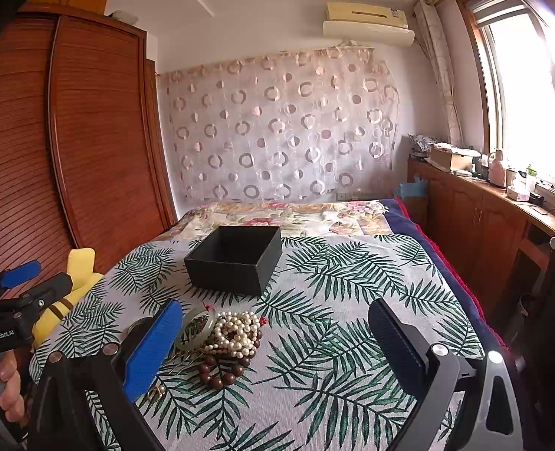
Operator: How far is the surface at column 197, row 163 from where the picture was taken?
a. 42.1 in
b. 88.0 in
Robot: b
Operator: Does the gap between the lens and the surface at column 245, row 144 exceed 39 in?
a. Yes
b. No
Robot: a
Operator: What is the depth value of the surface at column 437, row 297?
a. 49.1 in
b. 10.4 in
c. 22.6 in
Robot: b
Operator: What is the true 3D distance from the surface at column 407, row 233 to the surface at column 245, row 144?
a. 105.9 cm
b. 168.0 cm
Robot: b
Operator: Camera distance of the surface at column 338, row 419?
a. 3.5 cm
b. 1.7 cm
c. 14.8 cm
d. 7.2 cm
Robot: c
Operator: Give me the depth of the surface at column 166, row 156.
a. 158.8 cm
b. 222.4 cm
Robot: b
